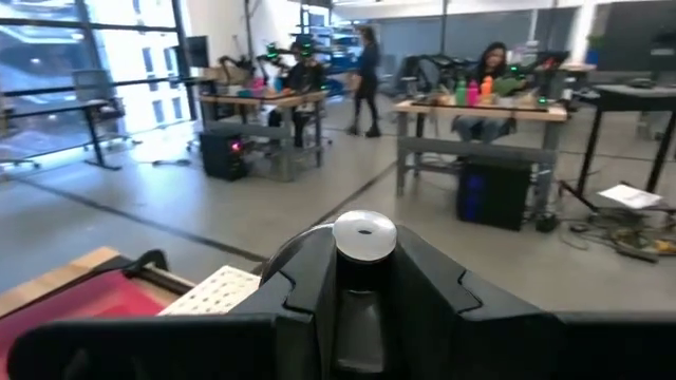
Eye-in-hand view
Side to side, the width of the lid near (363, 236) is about 18mm.
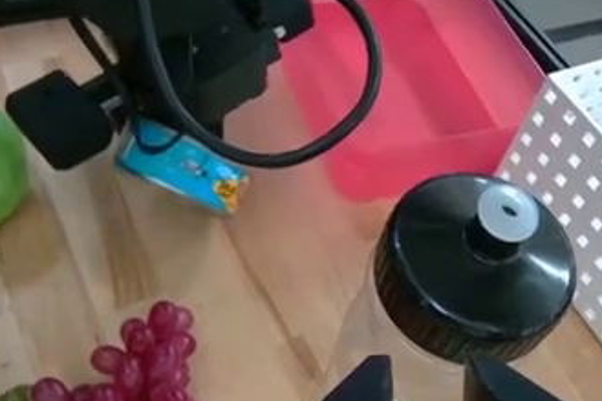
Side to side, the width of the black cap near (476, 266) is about 64mm.
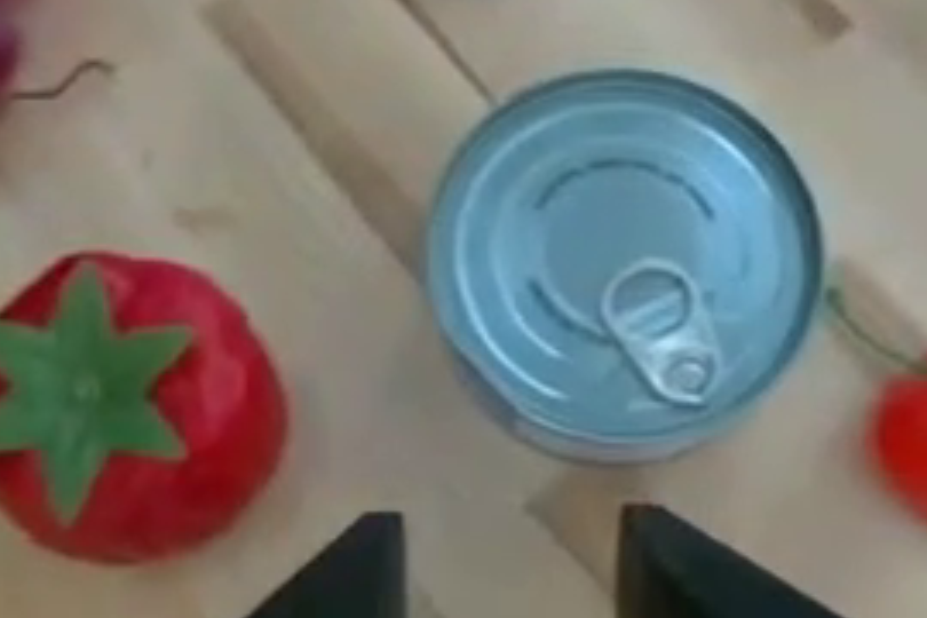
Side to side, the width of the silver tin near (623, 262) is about 85mm.
